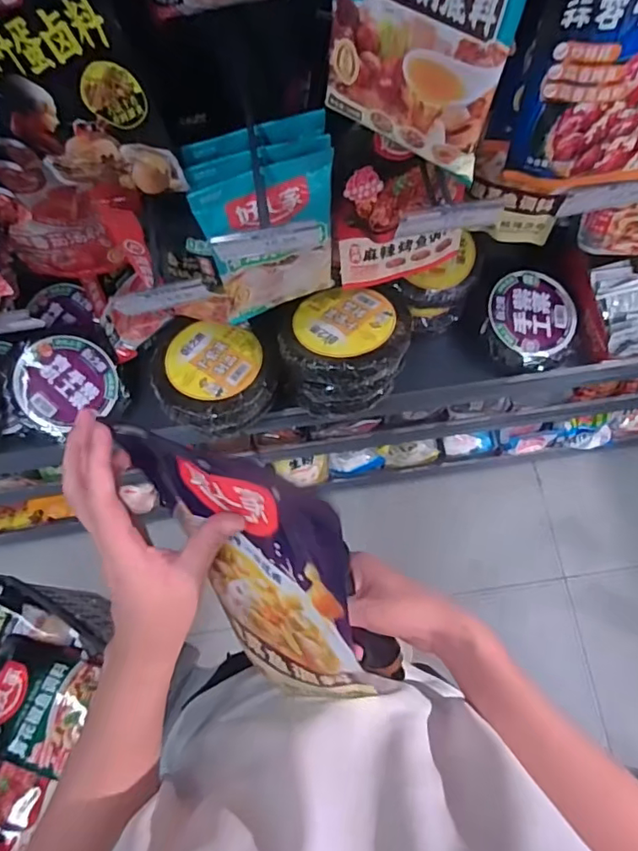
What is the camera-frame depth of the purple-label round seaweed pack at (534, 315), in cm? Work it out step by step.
Edges: (528, 269), (528, 372)
True size across the view ~ 19.0 cm
Size in the image = 372 - 269 = 103 px
Focal length ~ 540 px
Depth = focal length * true size / size in the image = 540 * 19.0 / 103 = 99.6 cm
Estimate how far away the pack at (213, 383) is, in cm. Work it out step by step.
Edges: (150, 376), (278, 376)
True size across the view ~ 21.3 cm
Size in the image = 278 - 150 = 128 px
Depth = focal length * true size / size in the image = 540 * 21.3 / 128 = 89.9 cm
